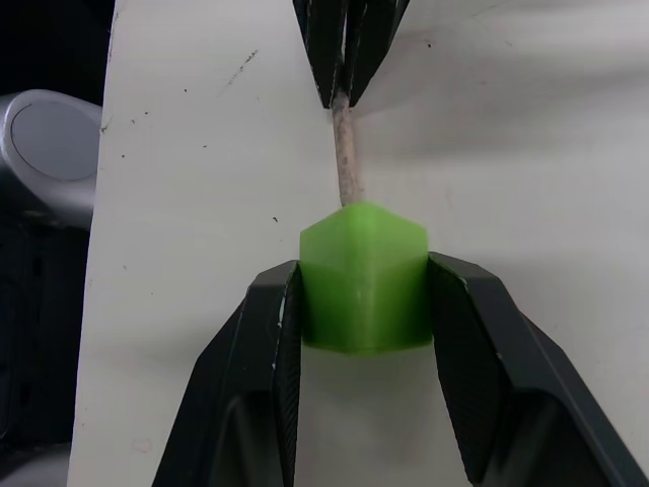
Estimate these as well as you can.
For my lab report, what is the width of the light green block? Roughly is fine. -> Somewhere near 28 mm.
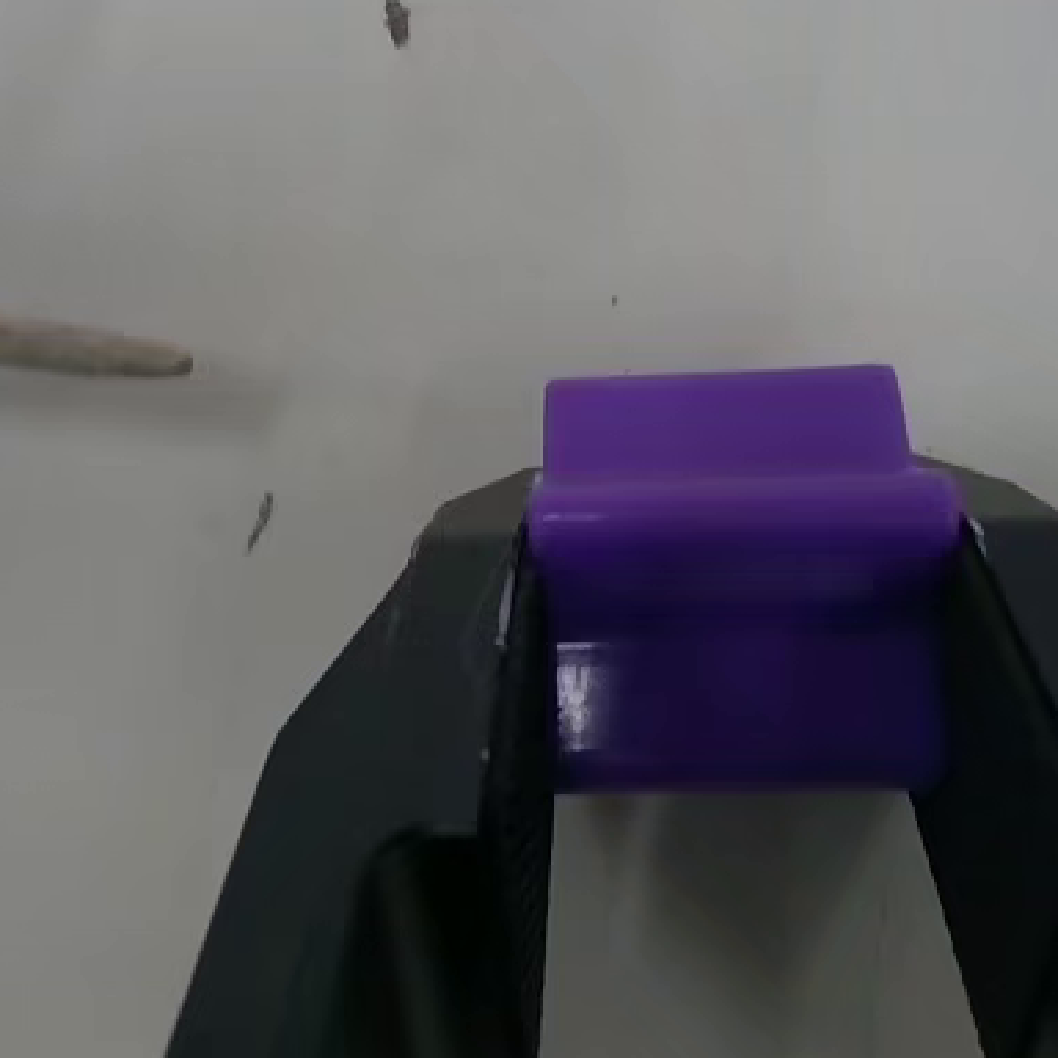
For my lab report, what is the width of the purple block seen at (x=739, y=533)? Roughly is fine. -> Somewhere near 28 mm.
